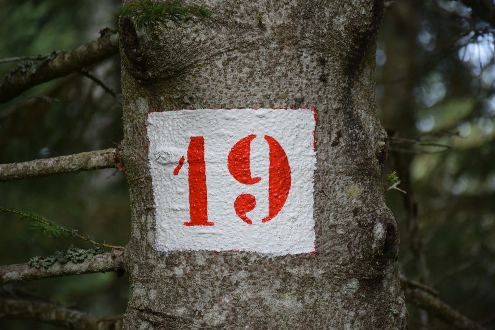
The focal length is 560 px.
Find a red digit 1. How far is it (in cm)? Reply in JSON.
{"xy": [196, 182], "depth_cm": 49.8}
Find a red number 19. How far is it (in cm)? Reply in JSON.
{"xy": [238, 174], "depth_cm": 49.1}
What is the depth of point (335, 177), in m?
0.508
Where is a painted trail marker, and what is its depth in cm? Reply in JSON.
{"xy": [233, 180], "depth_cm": 49.0}
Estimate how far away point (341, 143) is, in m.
0.515
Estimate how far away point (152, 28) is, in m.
0.495
